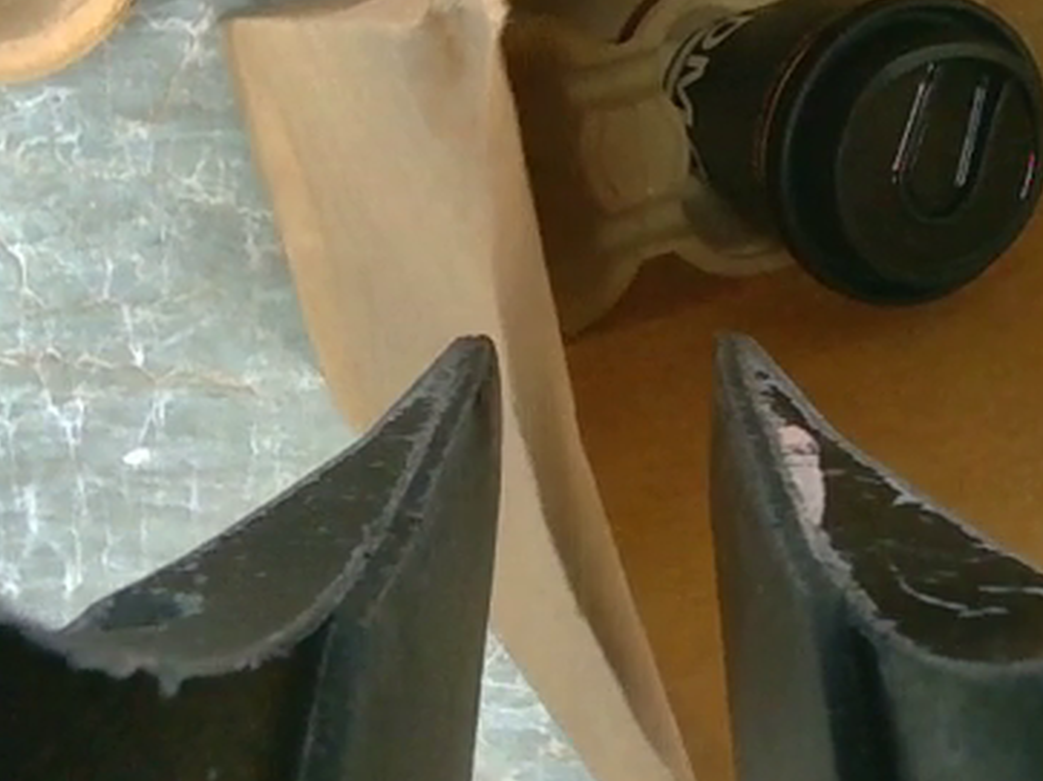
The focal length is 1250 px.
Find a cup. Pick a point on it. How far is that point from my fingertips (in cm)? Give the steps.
Where the fingertips would meet: at (599, 367), depth ~ 14.9 cm
Cup: at (862, 105), depth ~ 32.8 cm
Forward = object depth - fingertip depth = 32.8 - 14.9 = 17.9 cm
Right of the fingertips ~ 6.7 cm
Down from the fingertips ~ -4.6 cm
Straight-line distance = sqrt(forward**2 + right**2 + down**2) = sqrt(17.9**2 + 6.7**2 + (-4.6)**2) = 19.7 cm
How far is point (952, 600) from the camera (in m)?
0.075
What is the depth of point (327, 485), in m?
0.100
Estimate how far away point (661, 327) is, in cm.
39.9
